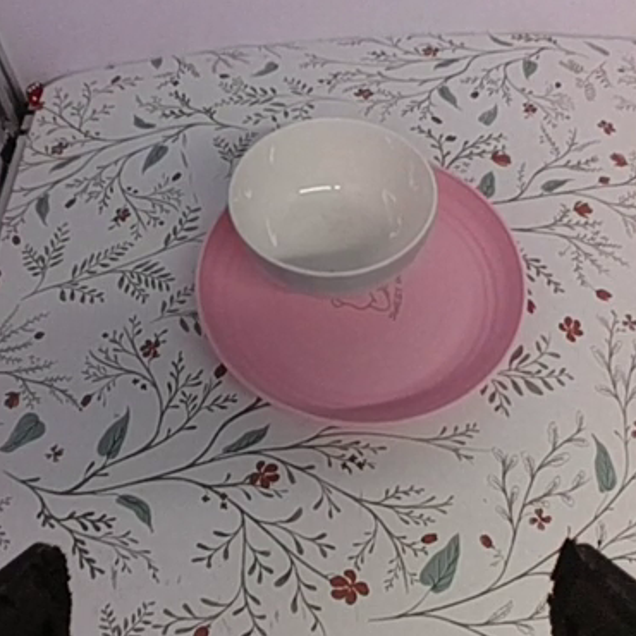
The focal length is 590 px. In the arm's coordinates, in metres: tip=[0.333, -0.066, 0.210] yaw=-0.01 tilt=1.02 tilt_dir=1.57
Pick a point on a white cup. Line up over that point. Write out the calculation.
White cup: pixel (332, 205)
Spot straight below the gripper: (319, 613)
Error right in the picture: about 0.012 m
Error up in the picture: about 0.236 m
Picture right, in the arm's axes = (cos(yaw), sin(yaw)) = (cos(-0.01), sin(-0.01)) = (1.000, -0.010)
Picture up, in the arm's axes = (-sin(yaw), cos(yaw)) = (0.010, 1.000)
Move = error right * picture right + error up * picture up = 0.012 * (1.000, -0.010) + 0.236 * (0.010, 1.000) = (0.014, 0.236) m
Goal = tip + move = (0.333, -0.066) + (0.014, 0.236) = (0.347, 0.170) m
Distance to move = sqrt(0.014^2 + 0.236^2) = 0.236 m
Already lined up (within 0.02 m)? 0.236 >= 0.02, so no
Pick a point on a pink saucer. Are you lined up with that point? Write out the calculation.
Pink saucer: pixel (452, 330)
Spot straight below the gripper: (319, 613)
Error right in the picture: about 0.081 m
Error up in the picture: about 0.159 m
Picture right, in the arm's axes = (cos(yaw), sin(yaw)) = (cos(-0.01), sin(-0.01)) = (1.000, -0.010)
Picture up, in the arm's axes = (-sin(yaw), cos(yaw)) = (0.010, 1.000)
Move = error right * picture right + error up * picture up = 0.081 * (1.000, -0.010) + 0.159 * (0.010, 1.000) = (0.083, 0.158) m
Goal = tip + move = (0.333, -0.066) + (0.083, 0.158) = (0.416, 0.092) m
Distance to move = sqrt(0.083^2 + 0.158^2) = 0.178 m
Lined up (within 0.02 m)? 0.178 >= 0.02, so no
